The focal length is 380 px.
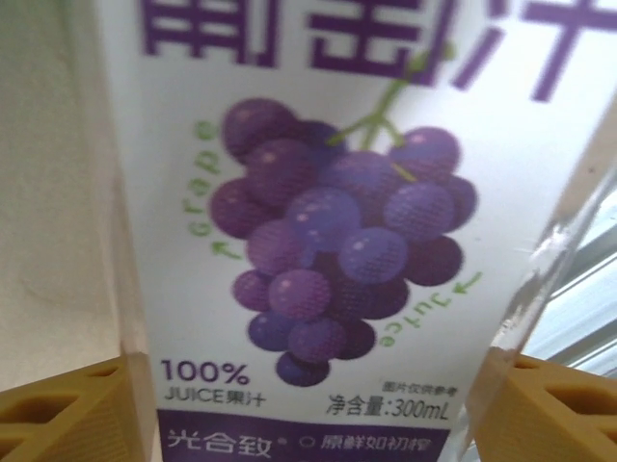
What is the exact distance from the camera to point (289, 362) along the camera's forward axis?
0.057m

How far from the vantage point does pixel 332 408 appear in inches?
2.39

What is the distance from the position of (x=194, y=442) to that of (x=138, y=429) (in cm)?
2.4

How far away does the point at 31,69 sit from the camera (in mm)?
76

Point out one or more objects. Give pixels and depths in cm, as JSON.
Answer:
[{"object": "grape juice bottle", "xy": [318, 250], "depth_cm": 4.9}]

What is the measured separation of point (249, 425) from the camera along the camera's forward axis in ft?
0.204

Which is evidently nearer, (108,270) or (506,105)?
(506,105)

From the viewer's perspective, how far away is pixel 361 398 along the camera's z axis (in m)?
0.060

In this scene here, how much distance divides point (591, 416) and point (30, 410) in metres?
0.099

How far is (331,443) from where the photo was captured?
65 mm

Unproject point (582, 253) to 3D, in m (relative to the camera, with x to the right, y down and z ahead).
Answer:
(0.071, 0.006, 0.095)

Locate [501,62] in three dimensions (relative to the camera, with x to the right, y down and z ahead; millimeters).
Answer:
(21, -18, 39)

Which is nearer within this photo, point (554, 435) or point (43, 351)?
point (554, 435)

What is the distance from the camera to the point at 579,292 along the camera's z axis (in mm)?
101

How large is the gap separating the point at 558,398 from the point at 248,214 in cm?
6.8

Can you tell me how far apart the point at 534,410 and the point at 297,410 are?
41mm

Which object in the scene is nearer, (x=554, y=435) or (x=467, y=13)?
(x=467, y=13)

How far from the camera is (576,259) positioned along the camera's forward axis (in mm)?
96
